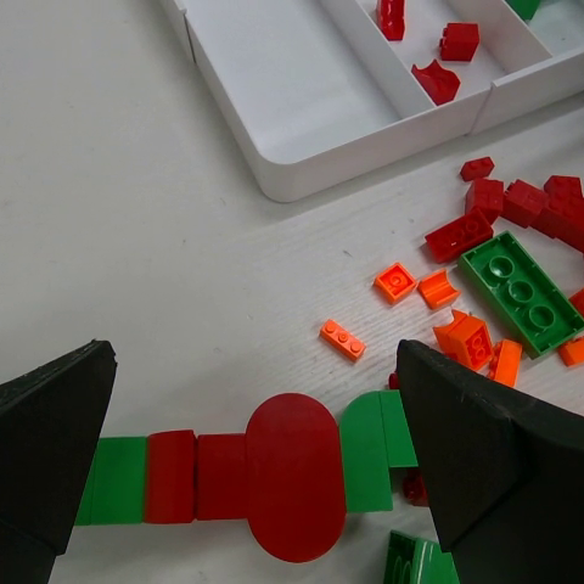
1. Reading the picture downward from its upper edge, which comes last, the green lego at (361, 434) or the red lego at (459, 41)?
The green lego
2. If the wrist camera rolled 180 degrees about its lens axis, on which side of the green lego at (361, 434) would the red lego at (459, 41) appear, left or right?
Left
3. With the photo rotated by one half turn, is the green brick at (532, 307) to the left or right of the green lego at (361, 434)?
Left
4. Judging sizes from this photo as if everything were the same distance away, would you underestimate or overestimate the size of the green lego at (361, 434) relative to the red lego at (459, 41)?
Overestimate
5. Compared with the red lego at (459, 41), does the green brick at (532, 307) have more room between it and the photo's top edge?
Yes
